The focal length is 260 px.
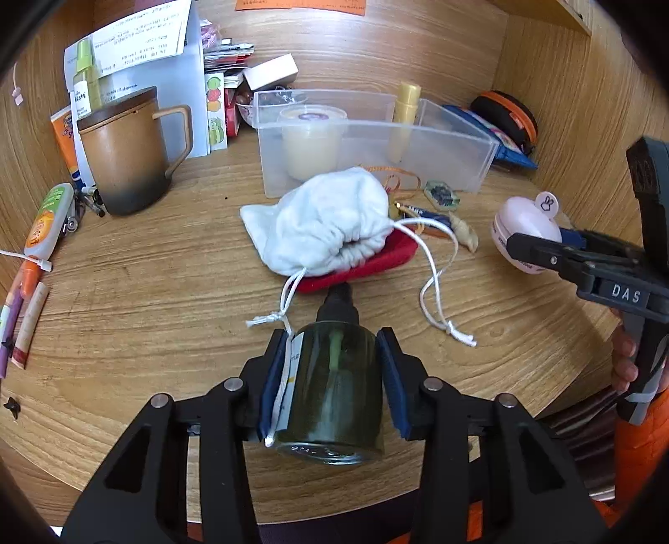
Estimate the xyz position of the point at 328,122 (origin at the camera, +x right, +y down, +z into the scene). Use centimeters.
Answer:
(-0.5, -11.4, 17.5)

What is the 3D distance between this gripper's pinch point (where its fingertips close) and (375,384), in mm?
46

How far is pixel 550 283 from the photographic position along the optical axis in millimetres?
190

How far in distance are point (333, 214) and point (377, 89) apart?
39.3 centimetres

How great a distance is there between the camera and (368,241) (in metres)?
0.14

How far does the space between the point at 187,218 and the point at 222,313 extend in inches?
4.31

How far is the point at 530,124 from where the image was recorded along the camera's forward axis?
297 mm

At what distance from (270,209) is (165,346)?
11.8 centimetres

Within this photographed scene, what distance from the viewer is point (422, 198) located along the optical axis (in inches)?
9.86

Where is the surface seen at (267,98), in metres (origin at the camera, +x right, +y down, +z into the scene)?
(-0.086, -0.221, 0.268)

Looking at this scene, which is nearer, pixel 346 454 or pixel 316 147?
pixel 346 454

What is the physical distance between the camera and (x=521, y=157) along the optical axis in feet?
1.05

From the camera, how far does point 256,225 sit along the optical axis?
0.550 ft

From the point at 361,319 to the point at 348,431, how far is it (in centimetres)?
8.7

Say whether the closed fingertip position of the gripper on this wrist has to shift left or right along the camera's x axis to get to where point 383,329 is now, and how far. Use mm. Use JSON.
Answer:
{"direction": "right", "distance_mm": 22}

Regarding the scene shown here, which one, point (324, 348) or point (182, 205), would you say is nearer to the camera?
point (324, 348)

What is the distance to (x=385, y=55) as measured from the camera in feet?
1.07

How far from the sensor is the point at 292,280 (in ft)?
0.47

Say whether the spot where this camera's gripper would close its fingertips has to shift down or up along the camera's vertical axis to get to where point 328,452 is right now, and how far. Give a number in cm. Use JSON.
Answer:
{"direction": "down", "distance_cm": 2.6}

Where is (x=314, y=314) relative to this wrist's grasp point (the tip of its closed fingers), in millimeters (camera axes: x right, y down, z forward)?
(-12, -9, 20)

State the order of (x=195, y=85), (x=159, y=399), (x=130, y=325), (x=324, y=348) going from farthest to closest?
(x=195, y=85)
(x=130, y=325)
(x=324, y=348)
(x=159, y=399)

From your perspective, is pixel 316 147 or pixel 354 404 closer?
pixel 354 404

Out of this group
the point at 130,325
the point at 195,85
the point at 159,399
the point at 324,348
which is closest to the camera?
the point at 159,399

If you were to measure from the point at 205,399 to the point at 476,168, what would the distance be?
1.030 ft

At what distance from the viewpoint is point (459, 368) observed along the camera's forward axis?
0.13 metres

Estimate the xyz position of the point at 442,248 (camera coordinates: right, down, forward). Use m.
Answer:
(0.091, -0.019, 0.202)

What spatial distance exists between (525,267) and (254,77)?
1.242ft
